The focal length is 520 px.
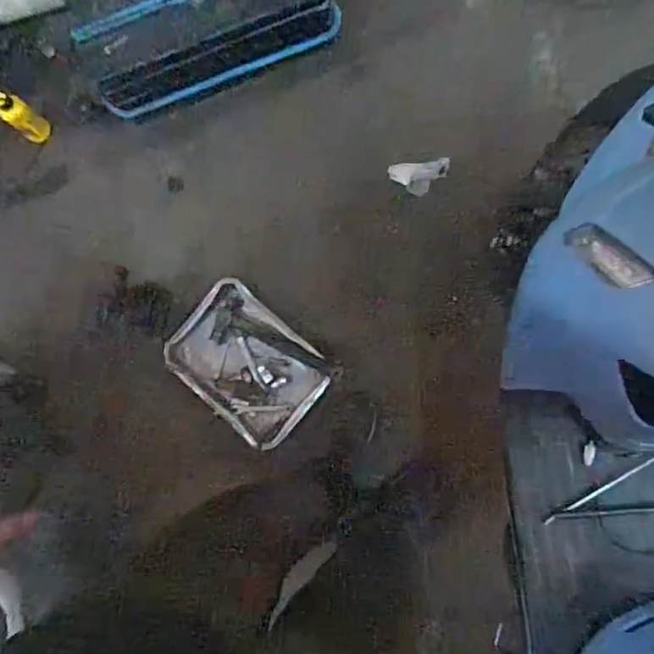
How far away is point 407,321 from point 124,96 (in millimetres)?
792

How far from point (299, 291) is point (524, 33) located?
2.433 ft

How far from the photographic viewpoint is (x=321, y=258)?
1.23m

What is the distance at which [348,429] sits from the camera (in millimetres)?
1155

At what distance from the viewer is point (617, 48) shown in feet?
3.39

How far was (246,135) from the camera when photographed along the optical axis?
1.21 m

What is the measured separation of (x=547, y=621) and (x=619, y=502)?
21.4 centimetres

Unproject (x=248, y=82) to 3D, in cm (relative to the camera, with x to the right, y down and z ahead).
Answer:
(-17.6, -54.8, 117.6)

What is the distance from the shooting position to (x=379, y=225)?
119.0 centimetres

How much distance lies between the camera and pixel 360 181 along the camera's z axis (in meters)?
1.23

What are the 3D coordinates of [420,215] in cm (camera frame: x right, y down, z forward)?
(20.5, -24.5, 115.1)

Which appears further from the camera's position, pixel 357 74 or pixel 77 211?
pixel 77 211

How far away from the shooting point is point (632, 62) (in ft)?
3.35

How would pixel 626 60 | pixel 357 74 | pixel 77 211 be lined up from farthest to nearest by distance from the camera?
1. pixel 77 211
2. pixel 357 74
3. pixel 626 60

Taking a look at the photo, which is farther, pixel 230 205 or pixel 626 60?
pixel 230 205

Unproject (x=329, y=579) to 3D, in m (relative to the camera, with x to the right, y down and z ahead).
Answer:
(0.006, 0.517, 1.072)

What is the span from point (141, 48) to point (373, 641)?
1.27 m

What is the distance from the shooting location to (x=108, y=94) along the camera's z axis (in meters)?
1.14

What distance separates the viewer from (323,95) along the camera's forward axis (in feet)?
3.90

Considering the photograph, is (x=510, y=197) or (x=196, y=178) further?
(x=196, y=178)

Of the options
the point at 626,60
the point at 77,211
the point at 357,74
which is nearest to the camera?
the point at 626,60

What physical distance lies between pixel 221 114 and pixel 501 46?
637 mm

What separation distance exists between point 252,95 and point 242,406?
70.6 centimetres
